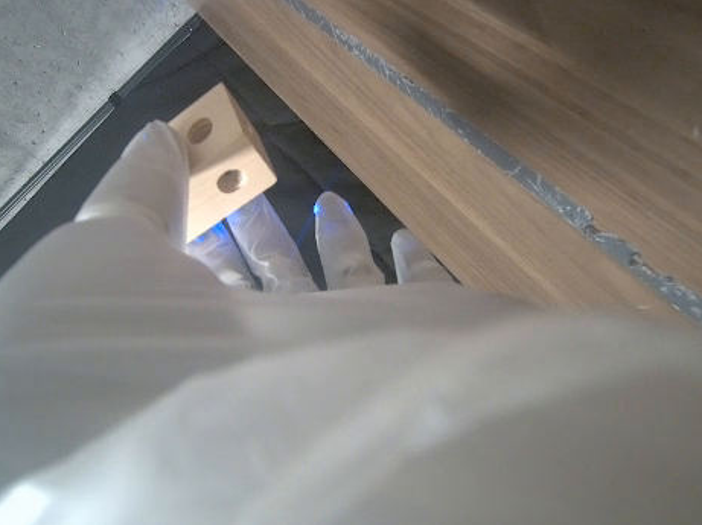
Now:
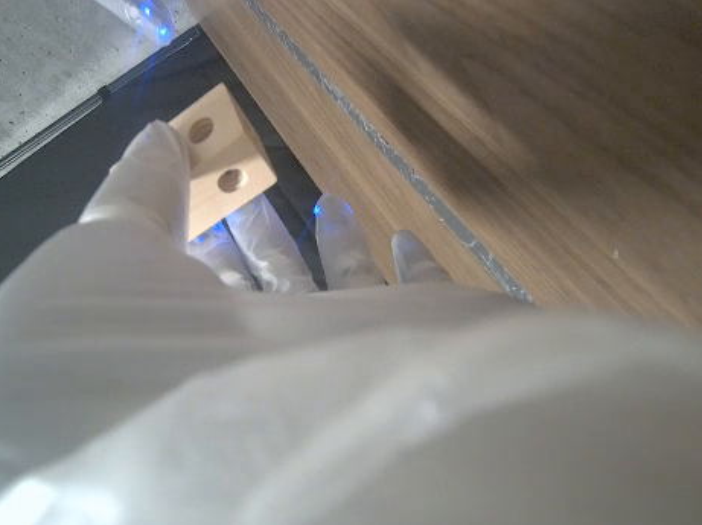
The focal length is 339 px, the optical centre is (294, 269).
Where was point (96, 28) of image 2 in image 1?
[100, 35]
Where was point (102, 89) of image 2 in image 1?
[113, 96]
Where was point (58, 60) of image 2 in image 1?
[68, 74]
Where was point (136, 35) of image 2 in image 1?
[138, 37]
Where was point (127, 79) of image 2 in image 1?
[134, 83]
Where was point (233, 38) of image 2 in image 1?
[235, 16]
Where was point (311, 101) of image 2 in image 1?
[323, 60]
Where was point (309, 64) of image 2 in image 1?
[319, 19]
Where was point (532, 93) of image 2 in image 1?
out of view
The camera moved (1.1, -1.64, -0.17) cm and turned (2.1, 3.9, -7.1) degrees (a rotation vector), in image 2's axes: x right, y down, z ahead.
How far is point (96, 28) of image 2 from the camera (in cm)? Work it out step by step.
In image 1: (100, 35)
Lens distortion: small, but non-square pixels can throw off triangulation
Depth ≈ 74.7 cm
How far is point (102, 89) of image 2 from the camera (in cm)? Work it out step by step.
In image 1: (113, 96)
Lens distortion: small, but non-square pixels can throw off triangulation
Depth ≈ 82.2 cm
